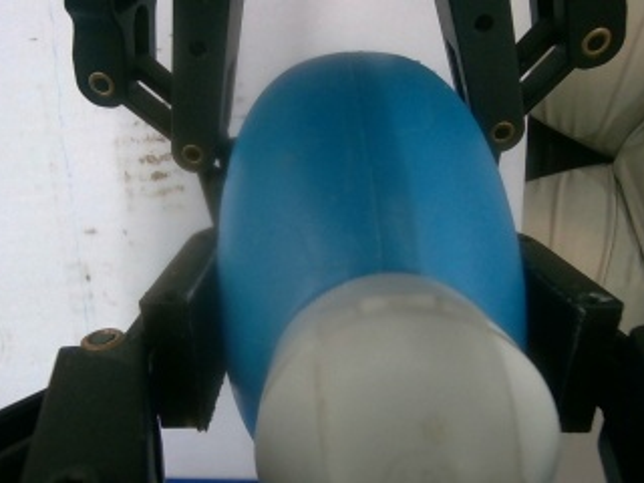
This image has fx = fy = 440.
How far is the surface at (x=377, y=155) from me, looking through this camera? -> 6.3 cm.
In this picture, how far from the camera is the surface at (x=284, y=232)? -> 6.3 cm.
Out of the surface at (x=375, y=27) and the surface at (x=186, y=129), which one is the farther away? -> The surface at (x=375, y=27).
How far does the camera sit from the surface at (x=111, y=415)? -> 5.7 cm.
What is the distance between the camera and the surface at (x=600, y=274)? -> 40.9 cm.
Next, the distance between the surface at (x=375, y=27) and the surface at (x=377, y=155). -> 24.3 cm.
